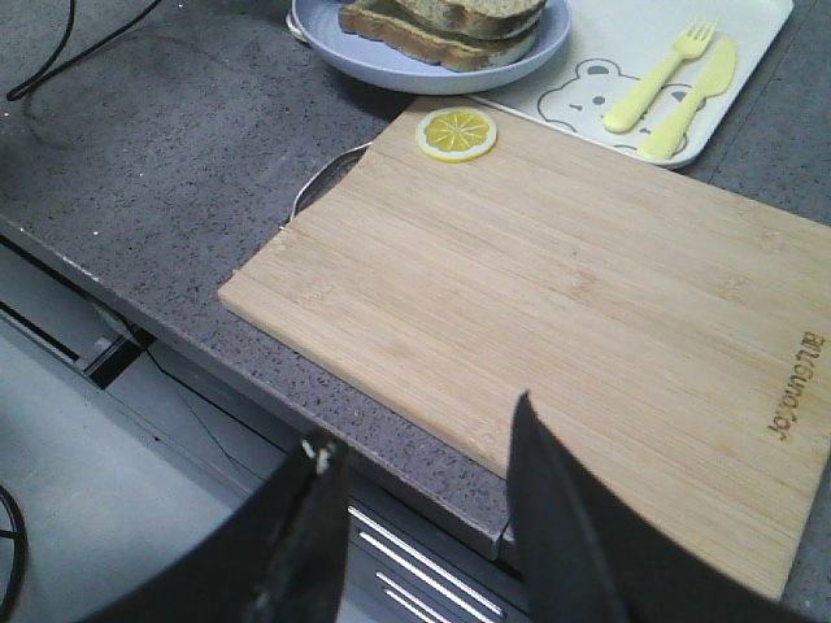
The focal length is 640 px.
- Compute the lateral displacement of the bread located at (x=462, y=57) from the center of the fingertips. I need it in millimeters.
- 33 mm right
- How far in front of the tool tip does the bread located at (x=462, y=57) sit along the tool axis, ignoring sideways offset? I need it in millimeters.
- 422 mm
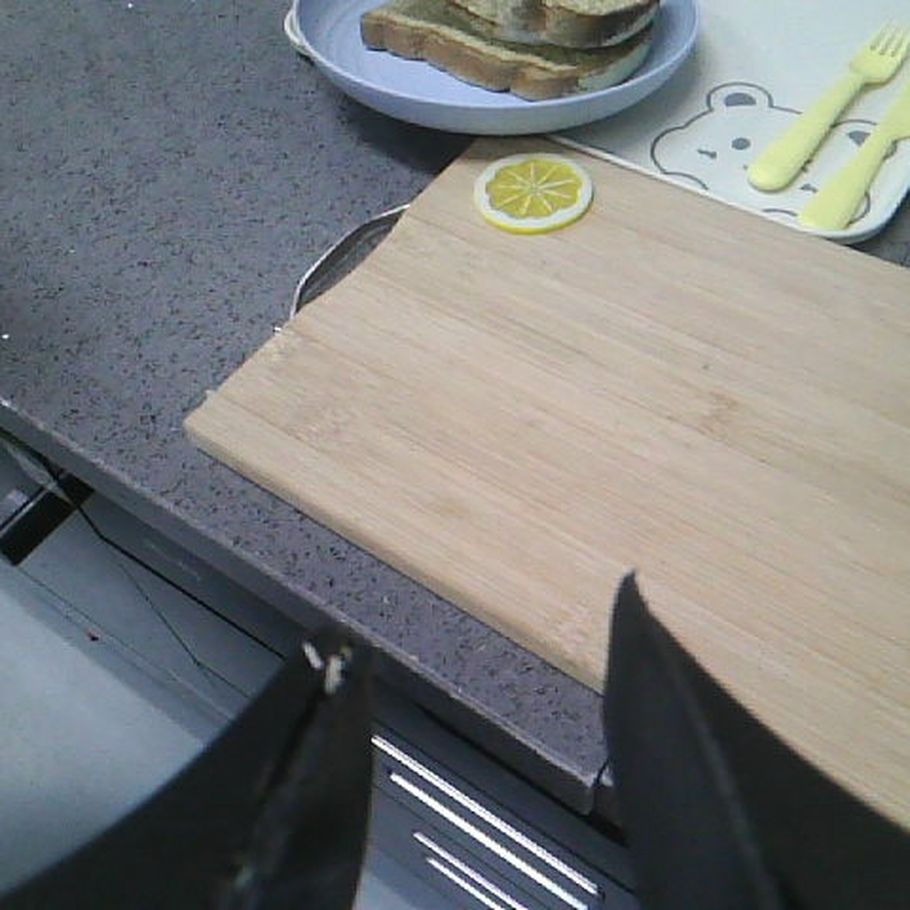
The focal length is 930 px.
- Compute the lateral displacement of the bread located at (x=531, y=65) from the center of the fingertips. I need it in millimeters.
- 29 mm right
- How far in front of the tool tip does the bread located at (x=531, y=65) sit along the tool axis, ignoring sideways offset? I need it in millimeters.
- 426 mm
